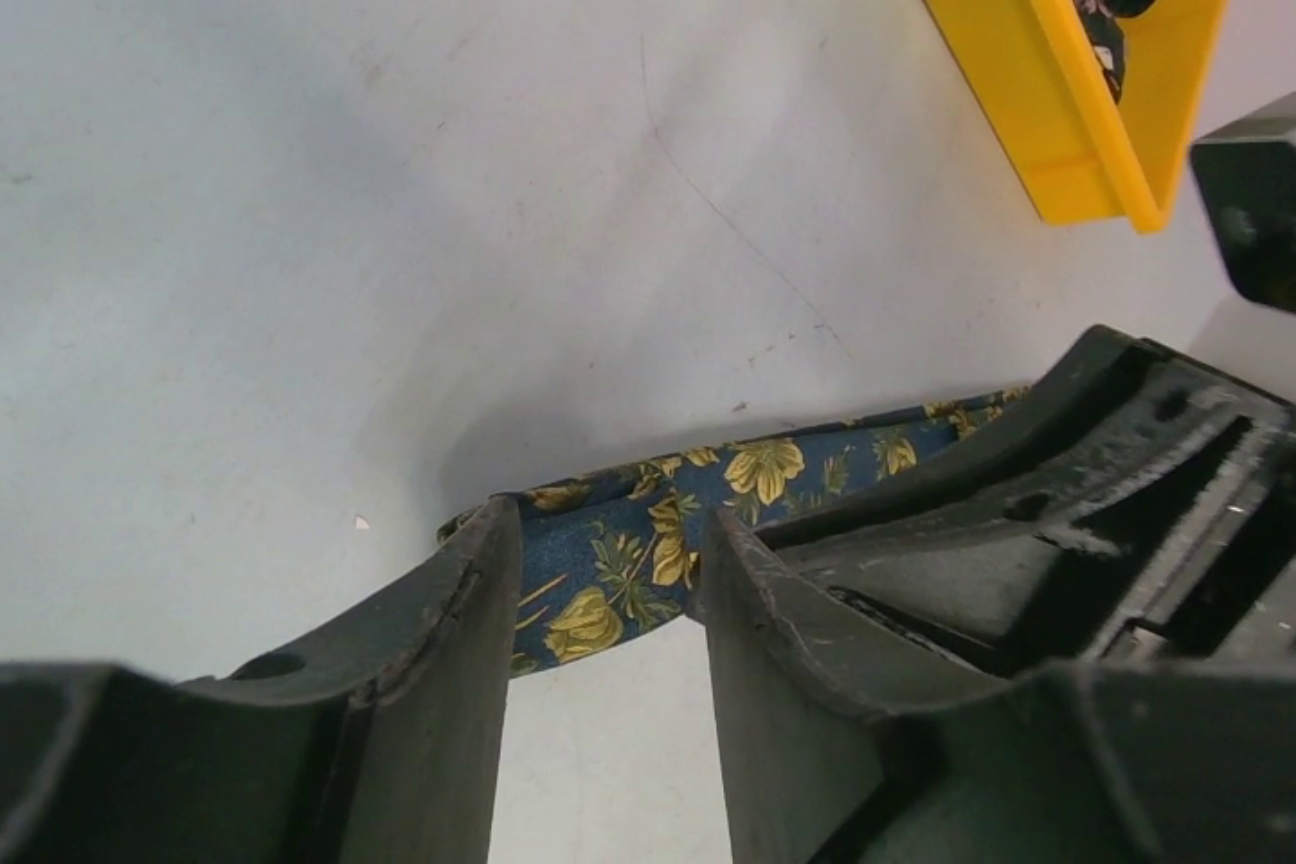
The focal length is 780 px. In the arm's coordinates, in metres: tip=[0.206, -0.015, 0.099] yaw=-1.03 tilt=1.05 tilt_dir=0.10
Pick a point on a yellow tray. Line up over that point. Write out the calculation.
Yellow tray: pixel (1093, 148)
Where the gripper would land: (410, 499)
Offset right in the picture ≈ 0.354 m
Offset up in the picture ≈ 0.174 m
Picture right, in the arm's axes = (cos(yaw), sin(yaw)) = (cos(-1.03), sin(-1.03)) = (0.515, -0.857)
Picture up, in the arm's axes = (-sin(yaw), cos(yaw)) = (0.857, 0.515)
Move = offset right × picture right + offset up × picture up = 0.354 × (0.515, -0.857) + 0.174 × (0.857, 0.515) = (0.331, -0.214) m
Target = tip + move = (0.206, -0.015) + (0.331, -0.214) = (0.537, -0.229) m
Distance to move = √(0.331² + (-0.214)²) = 0.394 m
Already lined up (within 0.02 m)? 0.394 ≥ 0.02, so no
